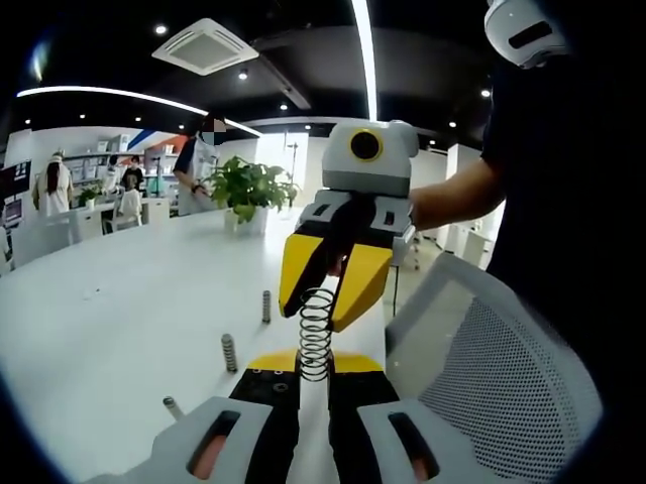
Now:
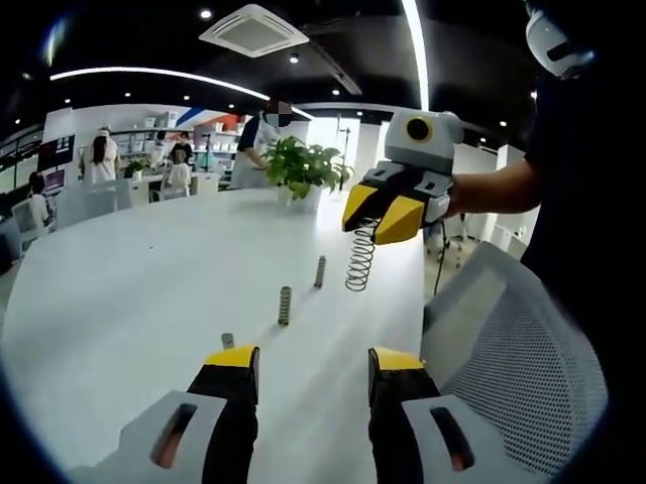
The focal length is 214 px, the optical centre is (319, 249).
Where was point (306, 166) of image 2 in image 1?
[250, 188]
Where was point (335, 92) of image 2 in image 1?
[283, 107]
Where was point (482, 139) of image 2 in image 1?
[432, 142]
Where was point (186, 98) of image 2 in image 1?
[137, 119]
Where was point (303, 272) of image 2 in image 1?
[250, 307]
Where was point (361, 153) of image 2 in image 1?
[310, 168]
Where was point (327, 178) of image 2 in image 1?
[273, 198]
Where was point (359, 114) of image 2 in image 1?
[308, 128]
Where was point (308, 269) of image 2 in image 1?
[255, 303]
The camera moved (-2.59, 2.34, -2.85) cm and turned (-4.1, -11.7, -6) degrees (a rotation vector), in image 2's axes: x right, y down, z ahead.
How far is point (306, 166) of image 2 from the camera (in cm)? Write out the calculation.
Match in image 1: (250, 188)
Lens distortion: small
With the camera's turn undone = (250, 188) rotated by (4.1, 11.7, 6) degrees = (302, 169)
Parallax in x = 302 - 306 = -4 px, too small to triangulate
Depth by eye ≈ 82.3 cm
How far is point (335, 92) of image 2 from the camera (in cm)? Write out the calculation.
Match in image 1: (283, 107)
Lens distortion: too large to triangulate
Depth by eye ≈ 417.1 cm
